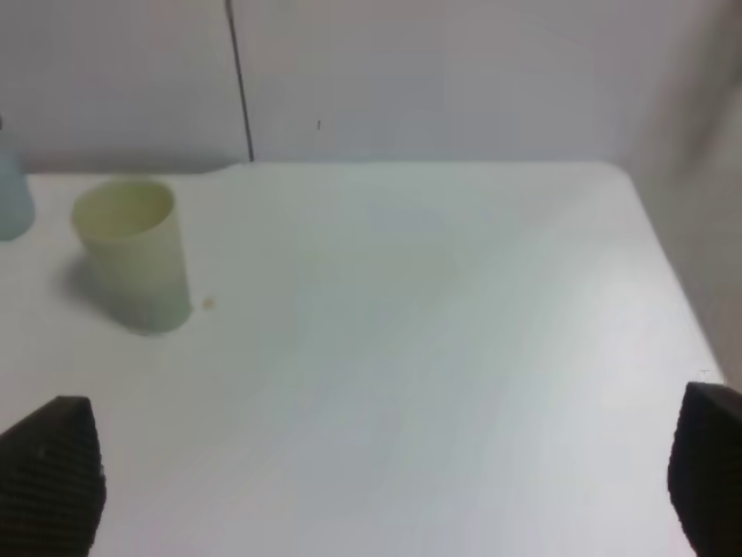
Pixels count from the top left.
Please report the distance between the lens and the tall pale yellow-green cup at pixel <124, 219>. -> 0.525 metres
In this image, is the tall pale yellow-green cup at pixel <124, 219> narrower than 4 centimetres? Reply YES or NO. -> NO
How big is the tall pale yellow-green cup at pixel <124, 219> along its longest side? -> 0.117 metres
